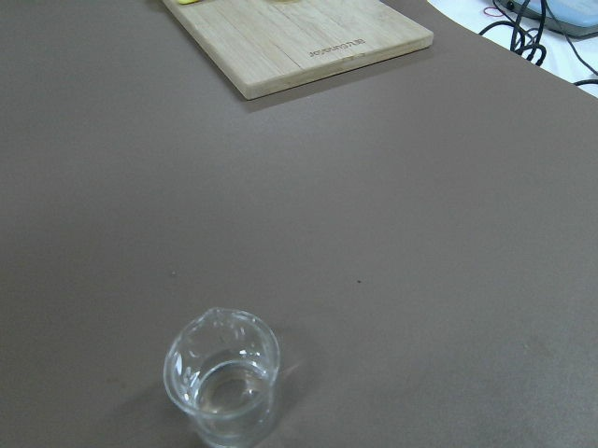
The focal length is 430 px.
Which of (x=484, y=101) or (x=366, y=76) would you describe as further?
(x=366, y=76)

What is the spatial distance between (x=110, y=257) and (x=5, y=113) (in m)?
0.23

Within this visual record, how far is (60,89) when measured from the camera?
442 millimetres

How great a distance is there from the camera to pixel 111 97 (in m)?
0.43

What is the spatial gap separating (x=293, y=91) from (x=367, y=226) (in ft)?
0.63

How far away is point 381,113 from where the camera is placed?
418mm

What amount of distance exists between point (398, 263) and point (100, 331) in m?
0.20

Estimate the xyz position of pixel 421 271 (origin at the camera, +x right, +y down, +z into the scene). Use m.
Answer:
(0.083, 0.033, 0.295)

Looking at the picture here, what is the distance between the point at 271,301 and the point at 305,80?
0.26 m

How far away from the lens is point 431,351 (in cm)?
25.7

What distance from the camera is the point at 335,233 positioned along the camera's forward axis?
1.040 ft

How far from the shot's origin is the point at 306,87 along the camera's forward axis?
44.9 centimetres

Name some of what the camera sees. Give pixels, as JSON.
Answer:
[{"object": "small clear glass", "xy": [224, 378]}]

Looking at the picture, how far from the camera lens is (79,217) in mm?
326

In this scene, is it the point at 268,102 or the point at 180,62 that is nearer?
the point at 268,102

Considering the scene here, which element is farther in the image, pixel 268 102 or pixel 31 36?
pixel 31 36

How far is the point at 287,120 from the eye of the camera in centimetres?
40.9

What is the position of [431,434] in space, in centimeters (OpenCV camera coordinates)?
(6.9, 11.1, 22.6)
